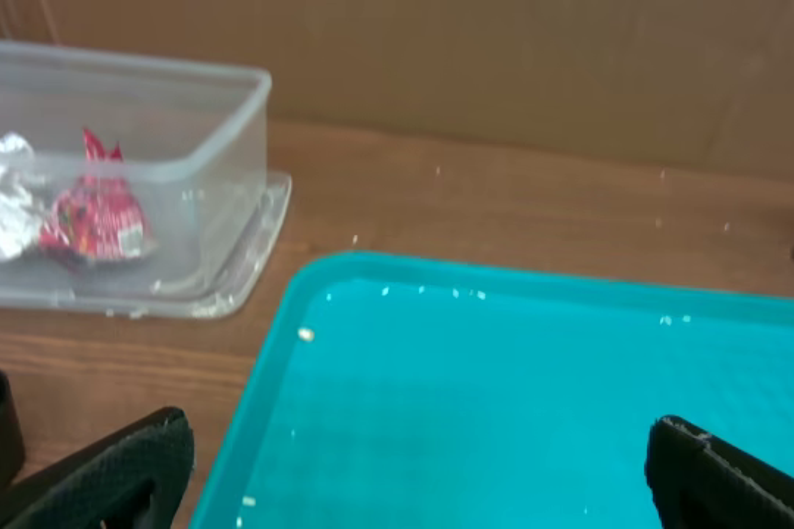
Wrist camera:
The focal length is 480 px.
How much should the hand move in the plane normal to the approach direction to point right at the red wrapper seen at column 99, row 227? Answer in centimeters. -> 18.4 cm to the left / 2.6 cm down.
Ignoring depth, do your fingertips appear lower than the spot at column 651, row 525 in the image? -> No.
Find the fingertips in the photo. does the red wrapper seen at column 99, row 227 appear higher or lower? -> Higher.
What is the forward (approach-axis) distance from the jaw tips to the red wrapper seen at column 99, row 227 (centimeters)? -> 18.0 cm.
